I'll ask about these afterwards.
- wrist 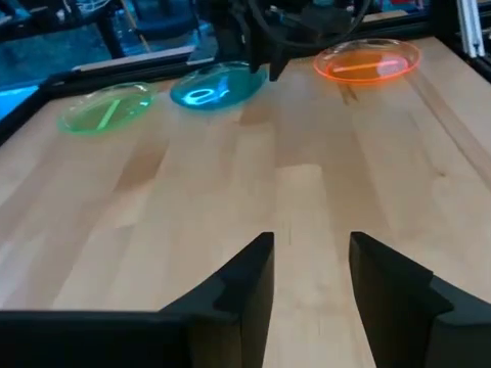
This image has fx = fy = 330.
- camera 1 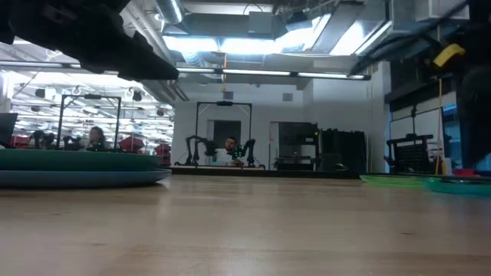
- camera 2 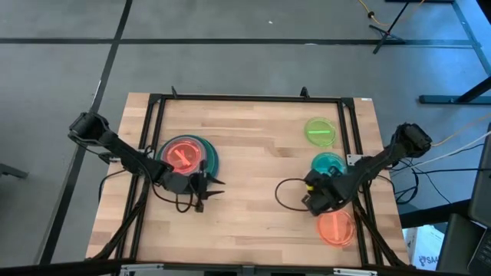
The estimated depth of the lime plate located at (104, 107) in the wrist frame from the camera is 58.1 cm.
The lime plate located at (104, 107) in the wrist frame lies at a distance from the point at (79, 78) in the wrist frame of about 16.4 cm.
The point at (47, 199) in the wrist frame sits 41.5 cm from the camera.
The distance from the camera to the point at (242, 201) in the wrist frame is 33.5 cm.
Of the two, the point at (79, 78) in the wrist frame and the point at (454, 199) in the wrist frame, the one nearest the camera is the point at (454, 199) in the wrist frame.
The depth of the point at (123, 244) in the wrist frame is 32.6 cm.
